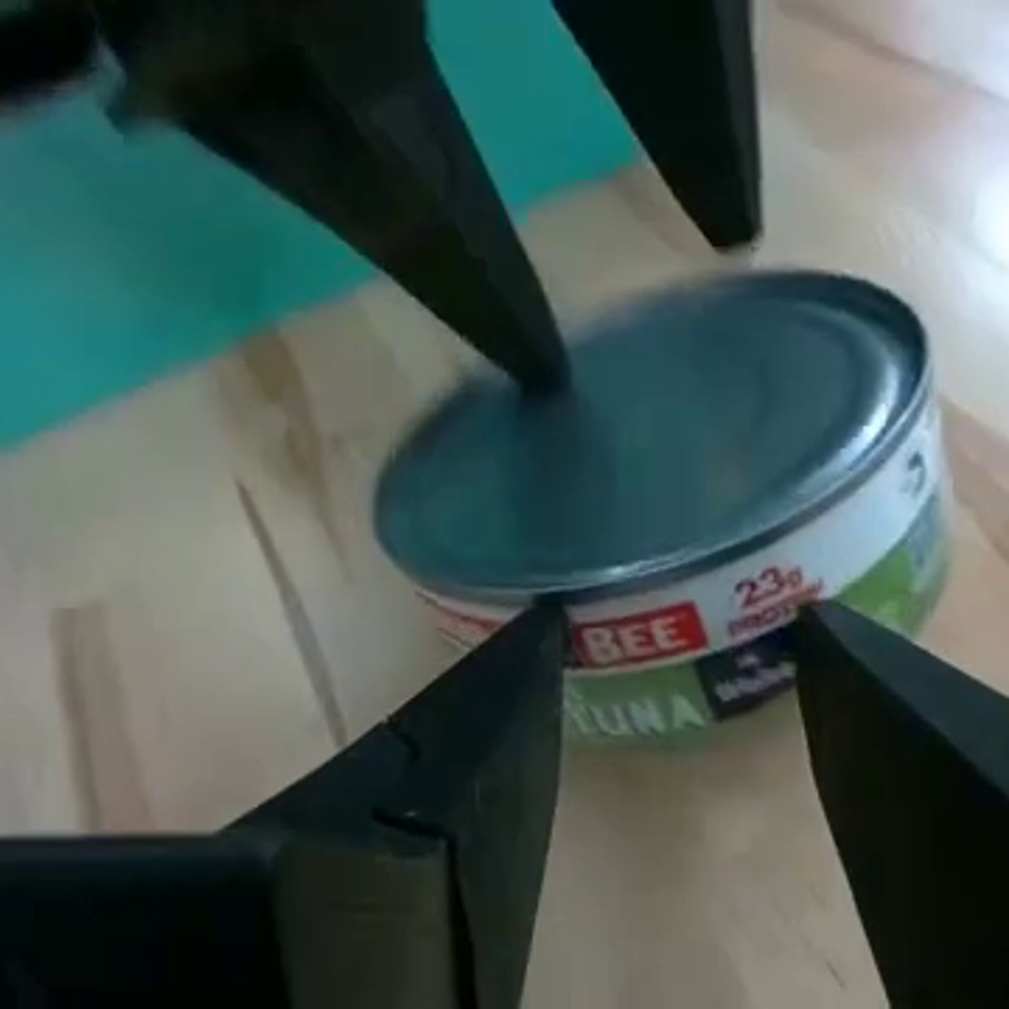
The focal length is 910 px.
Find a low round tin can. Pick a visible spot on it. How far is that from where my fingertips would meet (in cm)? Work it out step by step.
Where the fingertips would meet: pixel (698, 652), depth: about 10.9 cm
Low round tin can: pixel (693, 494), depth: about 11.9 cm
Forward = object depth - fingertip depth = 11.9 - 10.9 = 1.0 cm
Right of the fingertips: about 0.0 cm
Down from the fingertips: about -1.9 cm
Distance = sqrt(forward^2 + right^2 + down^2) = sqrt(1.0^2 + 0.0^2 + (-1.9)^2) = 2.1 cm
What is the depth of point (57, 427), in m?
0.220
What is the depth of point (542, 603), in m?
0.116
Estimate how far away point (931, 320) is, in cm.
20.5
